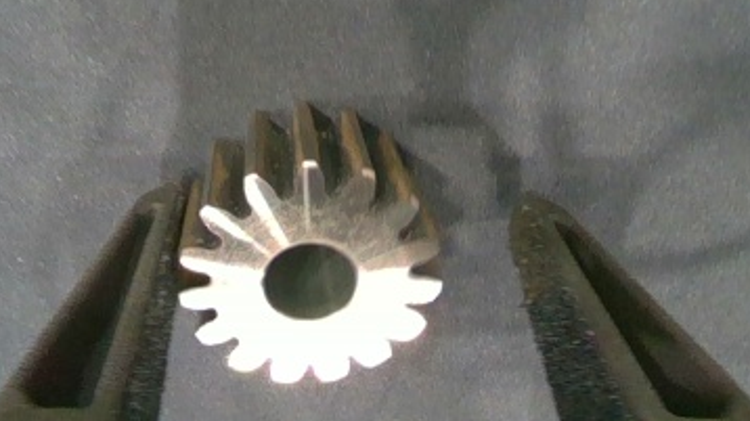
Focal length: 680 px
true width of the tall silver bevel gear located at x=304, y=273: 4.3cm
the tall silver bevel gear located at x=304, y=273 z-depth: 11.4cm
